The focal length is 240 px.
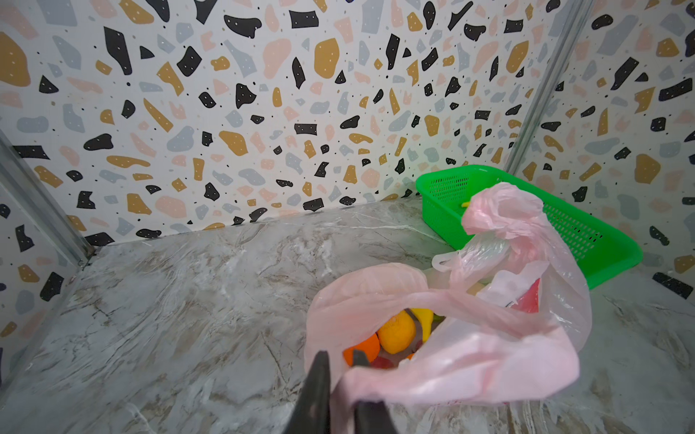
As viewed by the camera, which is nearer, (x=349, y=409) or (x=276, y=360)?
(x=349, y=409)

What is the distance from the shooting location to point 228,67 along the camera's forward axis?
17.90 inches

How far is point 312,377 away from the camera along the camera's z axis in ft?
0.259

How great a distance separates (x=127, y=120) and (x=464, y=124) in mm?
780

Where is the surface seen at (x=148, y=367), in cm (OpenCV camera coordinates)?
(-28.3, 18.7, 35.4)

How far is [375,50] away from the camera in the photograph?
0.517 metres

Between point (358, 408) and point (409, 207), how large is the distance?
0.650m

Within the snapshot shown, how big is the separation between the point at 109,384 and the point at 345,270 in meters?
0.388

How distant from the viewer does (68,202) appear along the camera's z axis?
48.9 centimetres

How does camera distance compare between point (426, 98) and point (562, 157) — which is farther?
point (562, 157)

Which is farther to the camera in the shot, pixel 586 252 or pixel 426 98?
pixel 426 98

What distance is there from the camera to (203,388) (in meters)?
0.336

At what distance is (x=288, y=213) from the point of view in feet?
2.200

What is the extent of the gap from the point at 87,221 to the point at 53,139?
0.165m

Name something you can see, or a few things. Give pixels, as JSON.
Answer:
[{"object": "fruit", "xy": [396, 333]}]

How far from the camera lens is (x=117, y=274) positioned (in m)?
0.483

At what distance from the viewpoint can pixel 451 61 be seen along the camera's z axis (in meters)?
0.578

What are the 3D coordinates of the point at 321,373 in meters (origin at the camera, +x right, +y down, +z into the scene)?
(-0.007, 0.044, 0.080)
